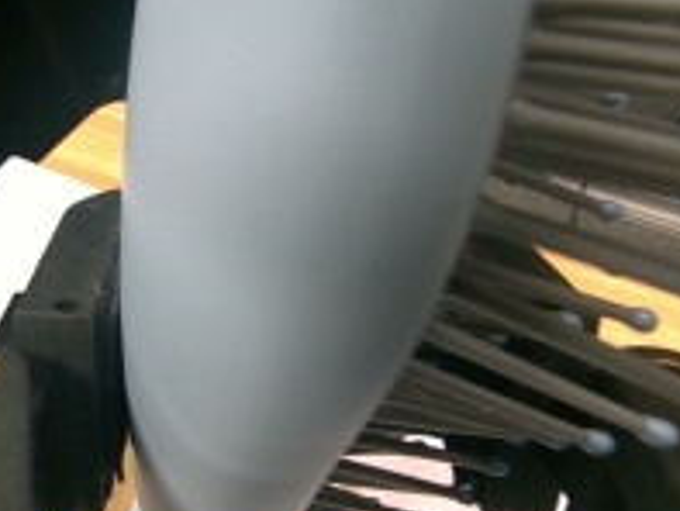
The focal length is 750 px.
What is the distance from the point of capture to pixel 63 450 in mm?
77

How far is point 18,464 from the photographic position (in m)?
0.059

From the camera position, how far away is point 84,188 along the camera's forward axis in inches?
19.63

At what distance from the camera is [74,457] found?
0.253ft

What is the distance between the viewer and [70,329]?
0.074m
